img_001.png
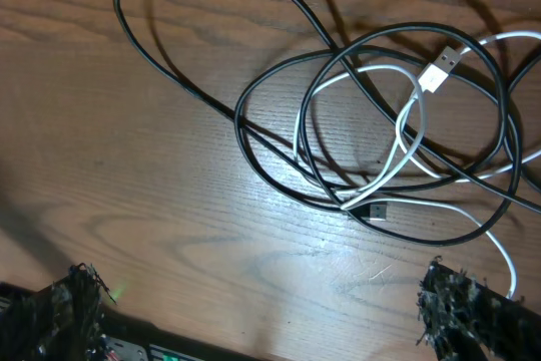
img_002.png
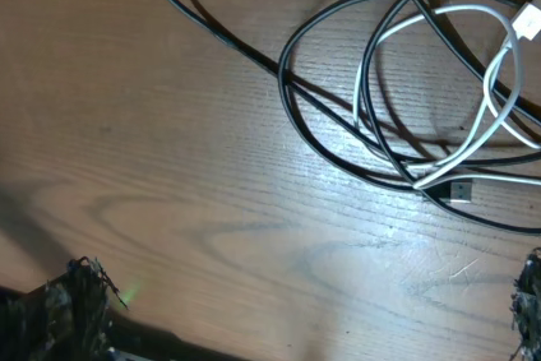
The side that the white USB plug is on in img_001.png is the right.
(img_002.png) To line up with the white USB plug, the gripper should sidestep right.
